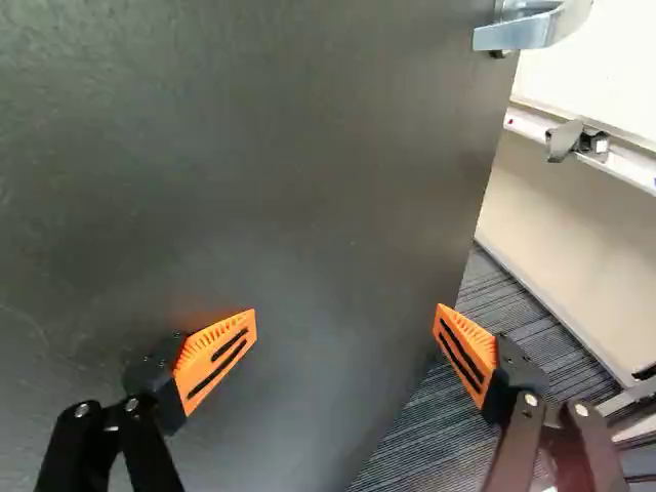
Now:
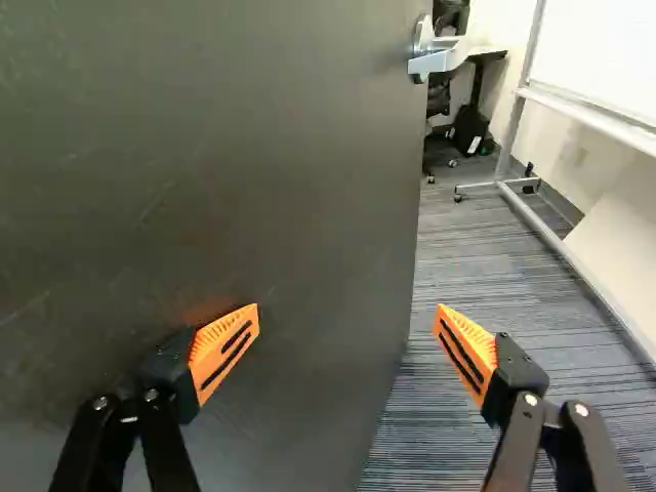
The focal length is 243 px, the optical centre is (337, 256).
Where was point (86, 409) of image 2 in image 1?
on the gripper
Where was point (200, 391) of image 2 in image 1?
on the gripper
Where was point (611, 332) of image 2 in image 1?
[477, 252]
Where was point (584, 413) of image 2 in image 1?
on the gripper
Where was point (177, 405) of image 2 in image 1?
on the gripper
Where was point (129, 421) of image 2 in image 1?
on the gripper
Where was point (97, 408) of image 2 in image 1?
on the gripper
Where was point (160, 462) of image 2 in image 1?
on the gripper
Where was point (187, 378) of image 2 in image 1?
on the gripper
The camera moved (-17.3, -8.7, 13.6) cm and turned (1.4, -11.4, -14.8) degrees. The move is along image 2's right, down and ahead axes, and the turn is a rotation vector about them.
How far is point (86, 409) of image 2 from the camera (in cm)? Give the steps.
Match in image 1: it moves with the camera, so can't triangulate
Depth by eye ≈ 9.8 cm
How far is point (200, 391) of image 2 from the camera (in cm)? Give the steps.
Match in image 1: it moves with the camera, so can't triangulate
Depth by eye ≈ 12.6 cm
